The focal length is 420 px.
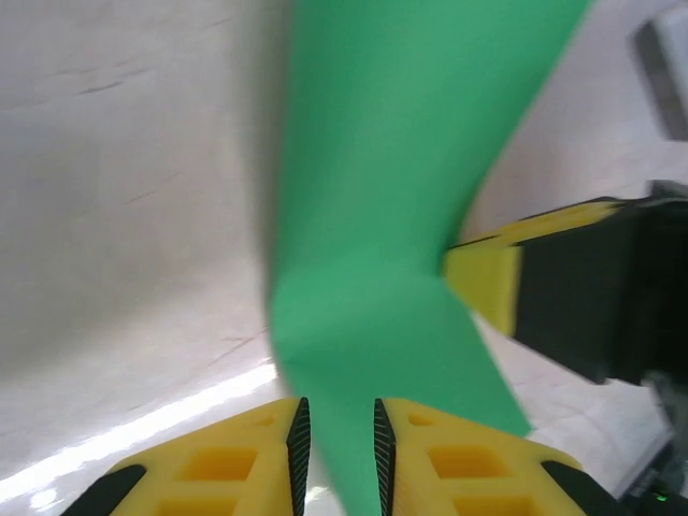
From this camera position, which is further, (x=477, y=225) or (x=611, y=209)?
(x=477, y=225)

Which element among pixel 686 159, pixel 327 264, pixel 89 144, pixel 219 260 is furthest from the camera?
pixel 686 159

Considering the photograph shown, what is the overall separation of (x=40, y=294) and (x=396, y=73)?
0.409ft

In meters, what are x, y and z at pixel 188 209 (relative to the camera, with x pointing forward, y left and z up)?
(0.117, 0.042, 0.014)

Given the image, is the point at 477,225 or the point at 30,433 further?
the point at 477,225

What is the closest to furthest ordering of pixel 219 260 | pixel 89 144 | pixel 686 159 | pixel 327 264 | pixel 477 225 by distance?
pixel 89 144
pixel 219 260
pixel 327 264
pixel 477 225
pixel 686 159

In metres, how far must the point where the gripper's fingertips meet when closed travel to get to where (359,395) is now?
0.075

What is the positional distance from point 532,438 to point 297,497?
0.229 meters

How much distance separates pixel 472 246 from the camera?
16.8cm

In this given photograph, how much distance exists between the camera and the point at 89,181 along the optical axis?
102 mm

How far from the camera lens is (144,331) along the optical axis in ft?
0.380

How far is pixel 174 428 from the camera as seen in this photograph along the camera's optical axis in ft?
0.410

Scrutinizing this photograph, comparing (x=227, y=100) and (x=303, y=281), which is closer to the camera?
(x=227, y=100)

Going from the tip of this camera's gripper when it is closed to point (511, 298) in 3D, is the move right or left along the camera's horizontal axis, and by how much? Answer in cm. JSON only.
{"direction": "right", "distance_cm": 6.0}

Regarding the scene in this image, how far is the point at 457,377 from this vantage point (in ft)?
0.642

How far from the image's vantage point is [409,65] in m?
0.147

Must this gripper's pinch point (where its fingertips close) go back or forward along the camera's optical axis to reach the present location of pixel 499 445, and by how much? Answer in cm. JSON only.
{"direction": "back", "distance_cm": 2.6}

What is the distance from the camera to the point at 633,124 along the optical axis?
26.7 centimetres

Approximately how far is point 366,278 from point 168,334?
71 mm

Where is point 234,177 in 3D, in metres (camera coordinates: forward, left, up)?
(0.123, 0.030, 0.024)

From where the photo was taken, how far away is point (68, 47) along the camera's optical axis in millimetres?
96

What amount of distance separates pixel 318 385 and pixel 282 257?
0.166ft

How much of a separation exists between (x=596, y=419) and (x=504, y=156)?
9.09 inches

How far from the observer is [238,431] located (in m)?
0.072

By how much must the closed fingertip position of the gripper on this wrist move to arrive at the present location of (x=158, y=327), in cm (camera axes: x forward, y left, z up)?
(2.5, 5.1, 1.6)

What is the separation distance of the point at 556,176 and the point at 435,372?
4.92 inches

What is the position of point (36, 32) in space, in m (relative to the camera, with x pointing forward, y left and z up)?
(0.092, 0.067, 0.050)
